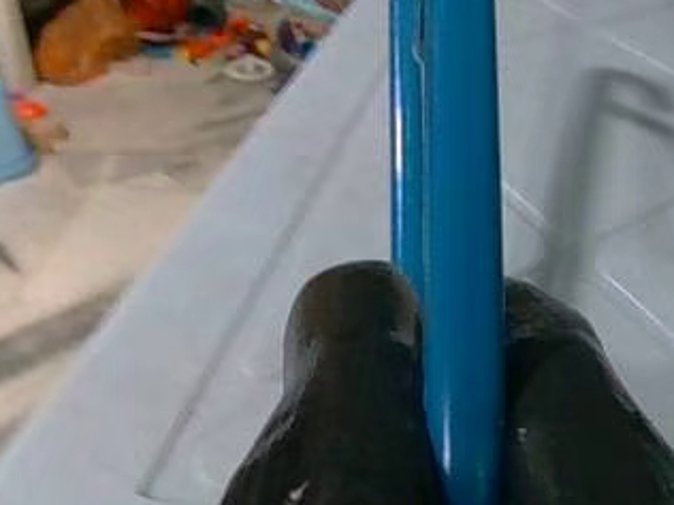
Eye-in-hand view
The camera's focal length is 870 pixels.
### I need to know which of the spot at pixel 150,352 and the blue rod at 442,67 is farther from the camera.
The spot at pixel 150,352.

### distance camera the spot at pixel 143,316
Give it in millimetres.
198 mm.

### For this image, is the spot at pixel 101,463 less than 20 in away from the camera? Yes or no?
Yes.

